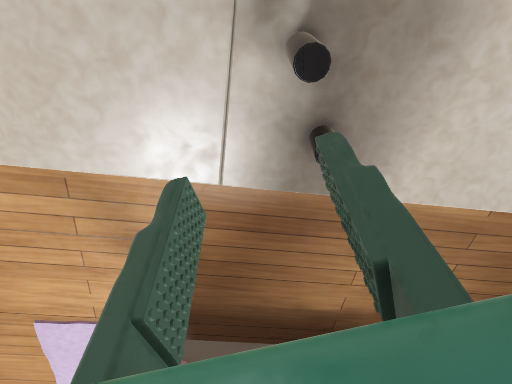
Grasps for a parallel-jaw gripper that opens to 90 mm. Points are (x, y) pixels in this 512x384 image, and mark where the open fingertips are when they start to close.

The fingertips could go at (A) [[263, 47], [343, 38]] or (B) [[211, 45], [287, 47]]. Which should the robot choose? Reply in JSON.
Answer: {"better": "A", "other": "finger_hits_object"}

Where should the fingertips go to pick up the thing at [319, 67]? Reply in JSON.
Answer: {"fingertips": [[277, 77], [331, 25]]}

